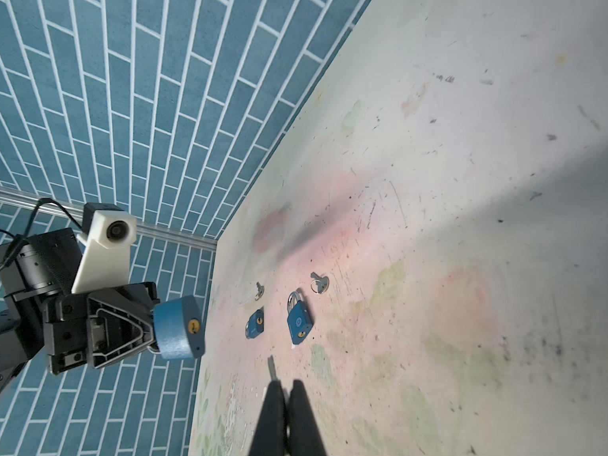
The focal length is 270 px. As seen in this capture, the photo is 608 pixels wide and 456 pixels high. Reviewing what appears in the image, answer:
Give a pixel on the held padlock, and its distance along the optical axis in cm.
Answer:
[176,328], 18.4 cm

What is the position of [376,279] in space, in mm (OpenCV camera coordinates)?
(66, 46, 252)

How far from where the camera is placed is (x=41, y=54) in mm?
430

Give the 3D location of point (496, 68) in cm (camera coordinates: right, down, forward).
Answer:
(13.6, -10.6, 20.9)

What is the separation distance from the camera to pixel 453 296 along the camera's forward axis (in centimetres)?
19.0

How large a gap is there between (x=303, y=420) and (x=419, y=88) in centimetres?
28.5

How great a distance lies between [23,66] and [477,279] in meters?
0.722

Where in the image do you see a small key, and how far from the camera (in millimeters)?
[271,368], 379 millimeters

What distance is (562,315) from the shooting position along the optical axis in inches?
5.60

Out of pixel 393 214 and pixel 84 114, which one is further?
pixel 84 114

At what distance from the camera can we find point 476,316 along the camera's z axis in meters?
0.174

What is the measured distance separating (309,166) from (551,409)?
1.202 feet

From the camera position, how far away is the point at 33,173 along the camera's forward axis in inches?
26.10

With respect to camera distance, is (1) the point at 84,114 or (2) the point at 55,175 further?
(2) the point at 55,175

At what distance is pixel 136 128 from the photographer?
1.842 feet

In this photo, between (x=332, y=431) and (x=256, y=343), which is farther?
(x=256, y=343)

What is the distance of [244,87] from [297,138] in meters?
0.130

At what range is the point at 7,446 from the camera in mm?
528

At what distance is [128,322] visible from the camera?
0.222 m
